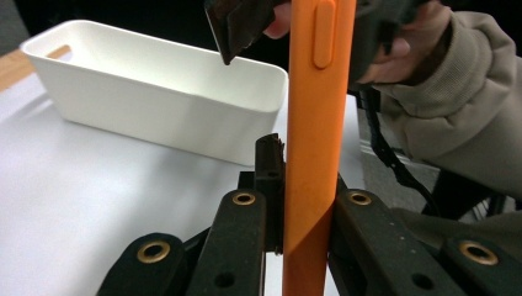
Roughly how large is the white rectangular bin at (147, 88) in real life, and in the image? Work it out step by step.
Physical span ≈ 25.4 cm
Opposite edges: (29, 58), (274, 119)
Apparent span = √((274 − 29)² + (119 − 58)²) = 252 px
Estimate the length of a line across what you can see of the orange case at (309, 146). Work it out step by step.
Physical span ≈ 1.4 cm
Opposite edges: (287, 146), (339, 148)
Apparent span = √((339 − 287)² + (148 − 146)²) = 52 px
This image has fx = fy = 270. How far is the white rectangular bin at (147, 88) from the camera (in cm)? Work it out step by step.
Depth = focal length × physical span / apparent span = 270 × 25.4 / 252 = 27.2 cm
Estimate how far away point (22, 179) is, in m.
0.271
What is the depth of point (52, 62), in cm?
26.4
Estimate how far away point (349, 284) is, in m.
0.070
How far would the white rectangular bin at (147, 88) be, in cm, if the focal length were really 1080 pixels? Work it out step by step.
Depth = focal length × physical span / apparent span = 1080 × 25.4 / 252 = 108.9 cm
